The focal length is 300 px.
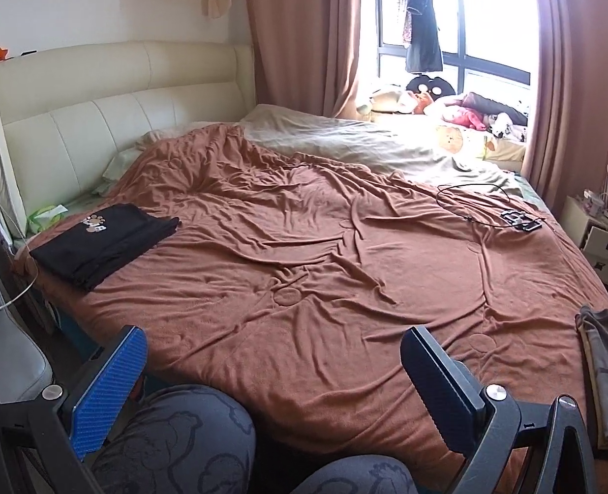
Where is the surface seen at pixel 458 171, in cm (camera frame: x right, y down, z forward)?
(80.9, -38.8, 147.0)

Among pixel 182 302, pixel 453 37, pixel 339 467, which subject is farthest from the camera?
pixel 453 37

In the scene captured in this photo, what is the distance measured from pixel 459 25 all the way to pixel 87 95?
289.4 centimetres

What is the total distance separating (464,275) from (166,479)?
754mm

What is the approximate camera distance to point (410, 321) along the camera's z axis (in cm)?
57.5

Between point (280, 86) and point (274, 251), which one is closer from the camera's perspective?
point (274, 251)

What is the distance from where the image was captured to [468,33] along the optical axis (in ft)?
6.77

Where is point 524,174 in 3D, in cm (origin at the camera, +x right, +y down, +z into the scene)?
(138.5, -44.7, 157.7)

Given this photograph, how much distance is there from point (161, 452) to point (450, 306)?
58.9cm

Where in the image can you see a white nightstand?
(596, 238)

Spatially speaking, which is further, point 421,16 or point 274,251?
point 421,16

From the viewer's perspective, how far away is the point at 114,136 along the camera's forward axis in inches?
48.23

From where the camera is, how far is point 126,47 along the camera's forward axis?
1.22 m

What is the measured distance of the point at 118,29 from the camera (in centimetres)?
119.9

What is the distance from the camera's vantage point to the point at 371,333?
0.55 meters

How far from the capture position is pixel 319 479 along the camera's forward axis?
28.9cm

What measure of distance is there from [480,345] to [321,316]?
0.32 metres

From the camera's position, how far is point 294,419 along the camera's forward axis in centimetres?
40.4
